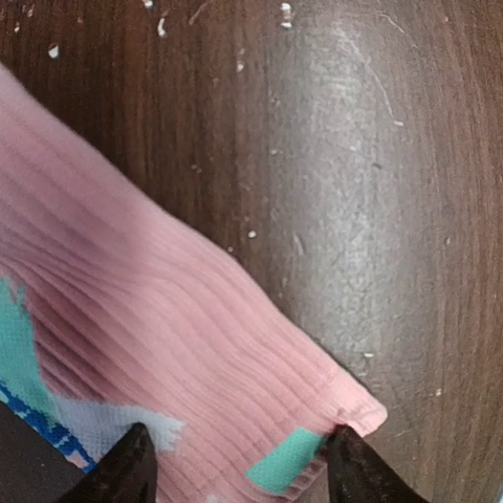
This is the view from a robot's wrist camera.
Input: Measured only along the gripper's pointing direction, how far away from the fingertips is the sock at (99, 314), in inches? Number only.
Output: 0.4
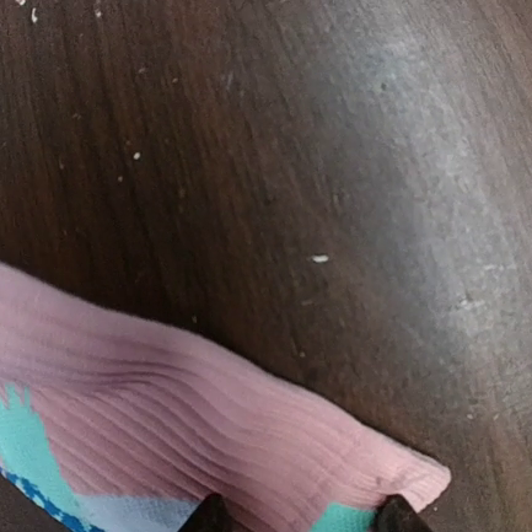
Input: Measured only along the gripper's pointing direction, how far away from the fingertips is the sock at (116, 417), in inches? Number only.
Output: 0.4
